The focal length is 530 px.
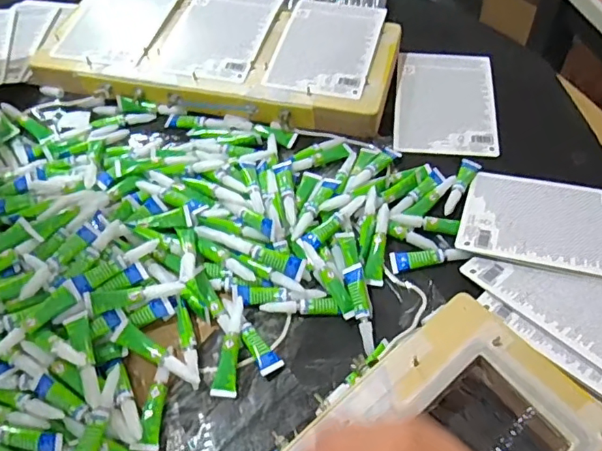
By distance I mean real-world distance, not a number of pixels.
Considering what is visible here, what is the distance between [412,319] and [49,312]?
12.04 inches

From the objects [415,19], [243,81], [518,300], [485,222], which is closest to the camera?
[518,300]

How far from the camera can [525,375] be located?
0.39 m

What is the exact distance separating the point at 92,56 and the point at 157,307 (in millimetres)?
354

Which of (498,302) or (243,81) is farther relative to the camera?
(243,81)

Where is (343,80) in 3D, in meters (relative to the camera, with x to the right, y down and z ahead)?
(0.048, -0.162, 0.590)

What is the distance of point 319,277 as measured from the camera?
0.48m

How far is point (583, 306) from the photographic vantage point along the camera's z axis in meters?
0.42

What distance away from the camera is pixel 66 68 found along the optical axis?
0.64 m

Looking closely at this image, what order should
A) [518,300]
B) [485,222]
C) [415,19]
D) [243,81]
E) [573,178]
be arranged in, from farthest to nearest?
[415,19], [243,81], [573,178], [485,222], [518,300]

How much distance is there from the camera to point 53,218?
516 mm

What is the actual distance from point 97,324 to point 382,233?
26.1cm

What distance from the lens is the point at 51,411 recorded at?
416 mm

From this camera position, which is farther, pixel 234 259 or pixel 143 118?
pixel 143 118

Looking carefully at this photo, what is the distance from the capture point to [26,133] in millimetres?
623

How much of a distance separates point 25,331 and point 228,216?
0.20 m

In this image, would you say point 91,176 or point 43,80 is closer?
point 91,176

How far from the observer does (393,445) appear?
0.854 ft

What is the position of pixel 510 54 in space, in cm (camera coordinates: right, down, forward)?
(26.1, -21.2, 64.2)

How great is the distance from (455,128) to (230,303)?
31.8 centimetres

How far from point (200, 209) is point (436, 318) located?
24.3cm

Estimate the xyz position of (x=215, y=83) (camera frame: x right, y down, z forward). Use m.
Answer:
(-0.097, -0.162, 0.611)

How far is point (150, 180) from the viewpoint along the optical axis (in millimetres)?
547
